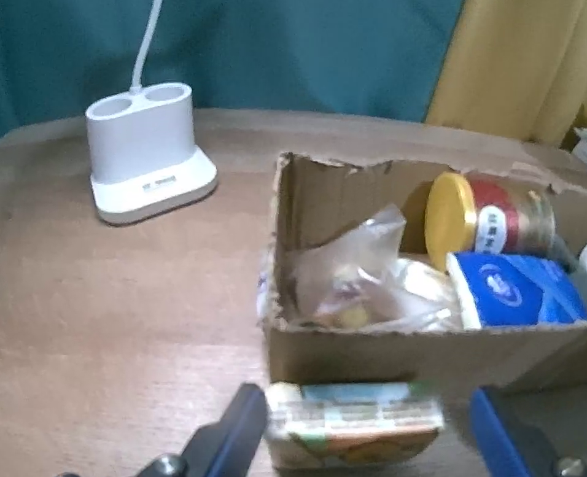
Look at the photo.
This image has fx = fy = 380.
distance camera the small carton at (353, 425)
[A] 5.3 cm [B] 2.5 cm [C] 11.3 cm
[C] 11.3 cm
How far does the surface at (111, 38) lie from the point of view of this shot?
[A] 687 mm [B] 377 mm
[B] 377 mm
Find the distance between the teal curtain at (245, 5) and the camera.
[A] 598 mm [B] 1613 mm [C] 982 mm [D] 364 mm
[D] 364 mm
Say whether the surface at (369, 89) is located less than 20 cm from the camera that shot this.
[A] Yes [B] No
[B] No
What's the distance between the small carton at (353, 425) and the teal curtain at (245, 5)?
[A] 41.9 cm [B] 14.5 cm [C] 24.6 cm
[A] 41.9 cm
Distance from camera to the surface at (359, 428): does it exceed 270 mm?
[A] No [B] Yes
[A] No
